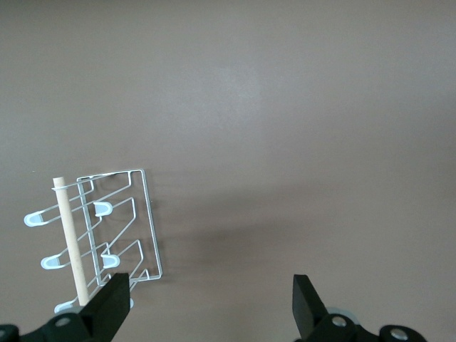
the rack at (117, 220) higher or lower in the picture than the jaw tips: higher
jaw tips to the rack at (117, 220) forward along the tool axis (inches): 15
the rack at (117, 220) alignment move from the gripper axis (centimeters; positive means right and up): [-22, -7]
